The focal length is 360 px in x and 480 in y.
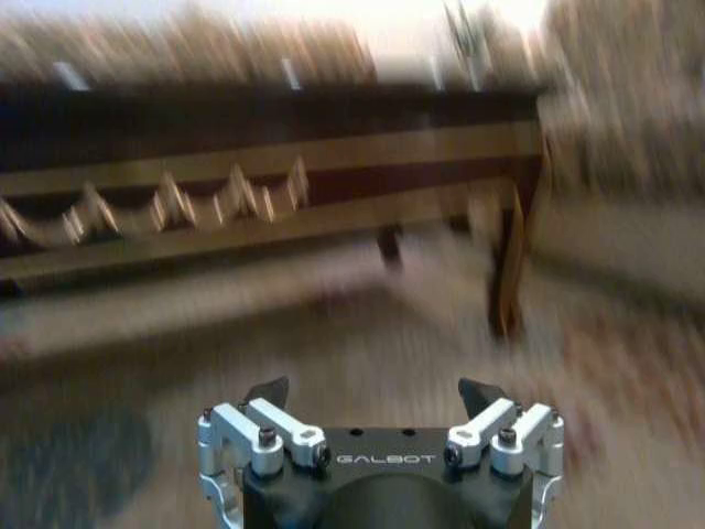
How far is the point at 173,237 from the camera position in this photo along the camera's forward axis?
56.1 centimetres

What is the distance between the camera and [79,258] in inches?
20.93
